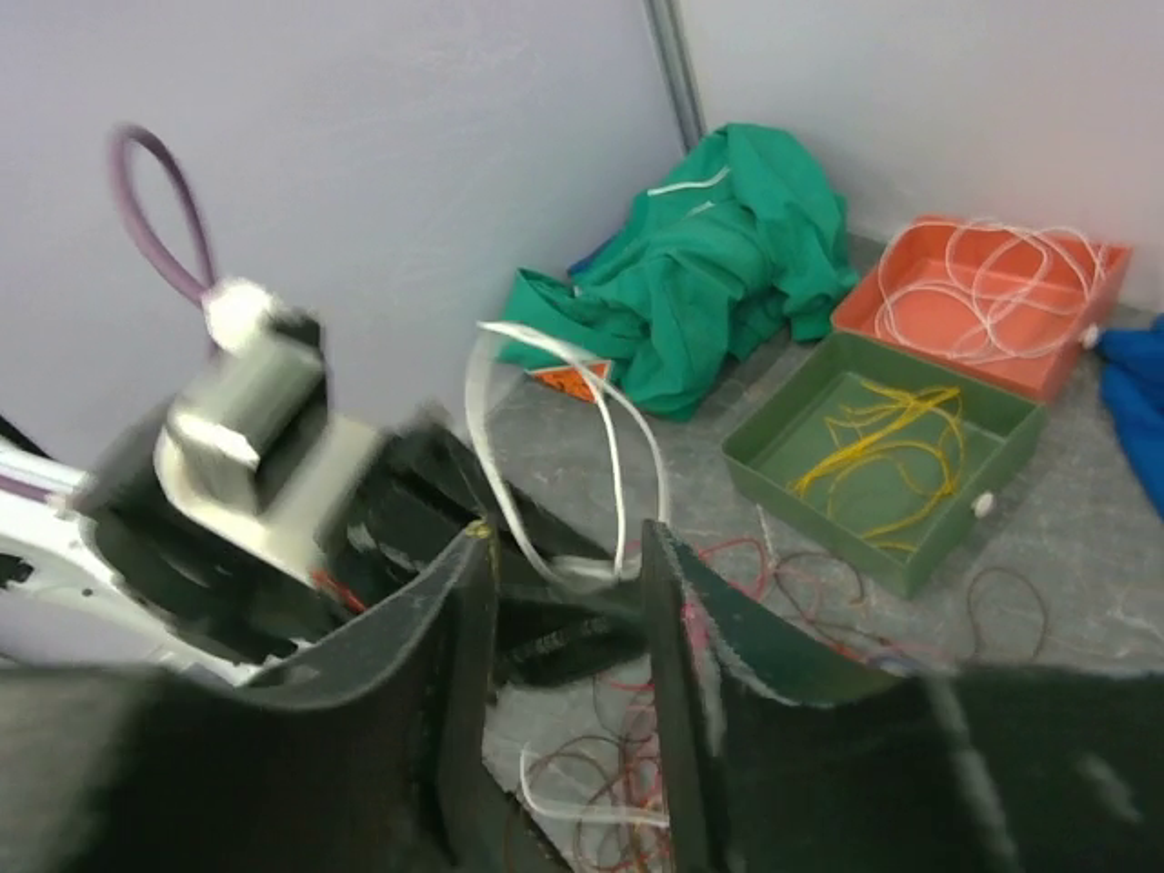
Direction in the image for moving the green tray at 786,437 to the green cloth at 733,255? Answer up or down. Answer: up
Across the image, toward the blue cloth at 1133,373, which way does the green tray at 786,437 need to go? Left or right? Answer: right
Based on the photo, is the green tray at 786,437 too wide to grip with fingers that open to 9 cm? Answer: yes
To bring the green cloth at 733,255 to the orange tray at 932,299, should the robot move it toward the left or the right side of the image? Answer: right
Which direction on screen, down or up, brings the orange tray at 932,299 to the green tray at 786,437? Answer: down
